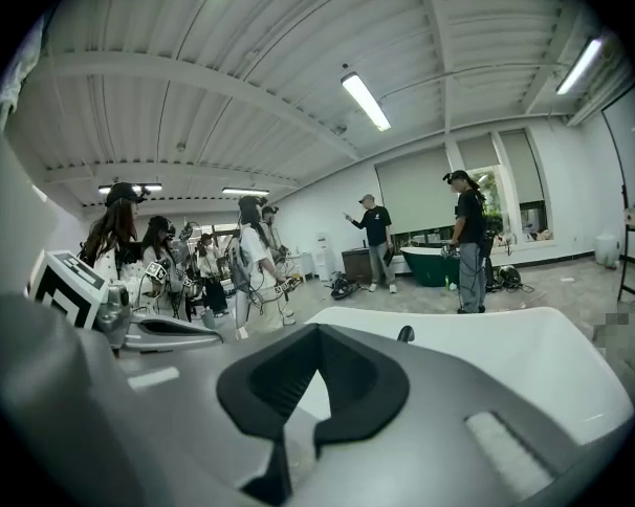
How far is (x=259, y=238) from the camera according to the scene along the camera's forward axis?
1.221m

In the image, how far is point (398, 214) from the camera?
284.4cm

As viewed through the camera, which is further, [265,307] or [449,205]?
[449,205]

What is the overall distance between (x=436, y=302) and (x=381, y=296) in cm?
78.5

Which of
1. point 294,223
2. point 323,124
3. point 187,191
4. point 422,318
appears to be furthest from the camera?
point 294,223

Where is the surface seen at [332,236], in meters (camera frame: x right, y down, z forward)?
(0.362, -0.411, 3.706)

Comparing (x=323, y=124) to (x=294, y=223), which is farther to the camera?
(x=294, y=223)

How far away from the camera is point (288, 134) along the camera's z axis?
6.469 feet

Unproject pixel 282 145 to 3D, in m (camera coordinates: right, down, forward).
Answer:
(-0.580, -1.755, 2.213)

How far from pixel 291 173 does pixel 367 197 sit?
1.959 meters

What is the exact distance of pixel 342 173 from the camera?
10.781 feet

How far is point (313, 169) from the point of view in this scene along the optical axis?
3342 millimetres

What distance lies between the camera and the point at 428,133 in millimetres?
1908

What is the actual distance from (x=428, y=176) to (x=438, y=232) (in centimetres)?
105.8

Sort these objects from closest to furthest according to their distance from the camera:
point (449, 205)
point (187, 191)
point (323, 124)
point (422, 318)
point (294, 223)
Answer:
point (422, 318) → point (323, 124) → point (449, 205) → point (187, 191) → point (294, 223)

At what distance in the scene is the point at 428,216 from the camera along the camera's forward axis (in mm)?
2522

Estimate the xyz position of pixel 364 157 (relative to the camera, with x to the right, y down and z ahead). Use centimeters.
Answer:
(91.5, -188.7, 272.6)

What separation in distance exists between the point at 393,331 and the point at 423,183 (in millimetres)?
2832

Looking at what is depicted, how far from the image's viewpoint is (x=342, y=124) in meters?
1.595

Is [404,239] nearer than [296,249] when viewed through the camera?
Yes

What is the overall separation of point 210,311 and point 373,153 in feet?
12.906

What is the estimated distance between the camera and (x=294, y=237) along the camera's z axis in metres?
4.432

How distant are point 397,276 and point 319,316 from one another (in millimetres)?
2510
